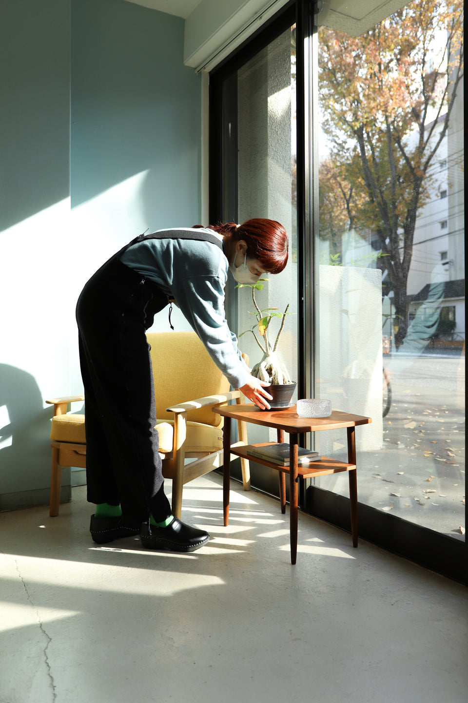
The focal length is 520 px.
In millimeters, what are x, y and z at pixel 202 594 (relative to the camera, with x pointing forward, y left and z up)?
(1696, 102, -787)

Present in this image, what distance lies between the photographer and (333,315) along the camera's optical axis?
2.40 metres

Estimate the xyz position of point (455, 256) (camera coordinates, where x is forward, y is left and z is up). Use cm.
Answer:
(181, -76, 33)

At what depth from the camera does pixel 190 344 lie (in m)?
2.79

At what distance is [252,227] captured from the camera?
1.93m

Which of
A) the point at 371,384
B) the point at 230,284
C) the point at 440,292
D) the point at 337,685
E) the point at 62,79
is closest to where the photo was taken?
the point at 337,685

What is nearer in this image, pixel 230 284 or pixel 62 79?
pixel 62 79

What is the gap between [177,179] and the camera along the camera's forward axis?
3.32 meters

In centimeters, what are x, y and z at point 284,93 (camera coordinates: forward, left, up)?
(275, -27, 135)

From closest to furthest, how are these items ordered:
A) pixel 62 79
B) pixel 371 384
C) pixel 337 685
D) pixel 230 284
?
pixel 337 685 < pixel 371 384 < pixel 62 79 < pixel 230 284

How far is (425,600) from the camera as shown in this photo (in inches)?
64.3

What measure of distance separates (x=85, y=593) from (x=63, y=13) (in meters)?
2.70

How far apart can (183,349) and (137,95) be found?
162 cm

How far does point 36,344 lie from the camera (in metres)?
2.64

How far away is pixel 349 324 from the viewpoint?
2309 millimetres

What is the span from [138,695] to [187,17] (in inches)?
140

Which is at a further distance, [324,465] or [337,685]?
[324,465]

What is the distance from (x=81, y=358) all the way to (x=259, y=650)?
1276 mm

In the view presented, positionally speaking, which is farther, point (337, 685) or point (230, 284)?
point (230, 284)

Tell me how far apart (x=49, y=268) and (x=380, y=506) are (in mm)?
1938

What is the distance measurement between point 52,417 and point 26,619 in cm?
114

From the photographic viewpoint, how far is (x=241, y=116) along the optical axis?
318cm

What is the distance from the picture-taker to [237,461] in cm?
310
